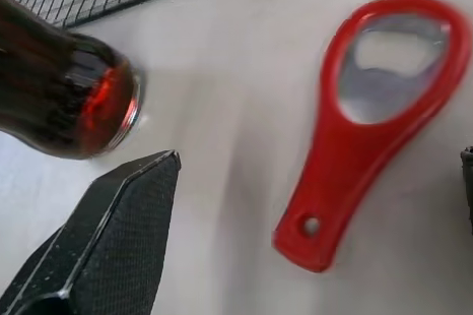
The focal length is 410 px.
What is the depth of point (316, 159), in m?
0.12
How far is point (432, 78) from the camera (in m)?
0.11
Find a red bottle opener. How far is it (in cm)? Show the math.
Pixel: (379, 111)
Endpoints: (275, 230), (438, 1)
Span in pixels = sqrt((438 - 275)^2 + (230 - 1)^2) = 281 px
Actual span ≈ 8.2 cm
Depth = focal length * actual span / span in pixels = 410 * 8.2 / 281 = 12.0 cm
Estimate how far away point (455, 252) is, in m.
0.09
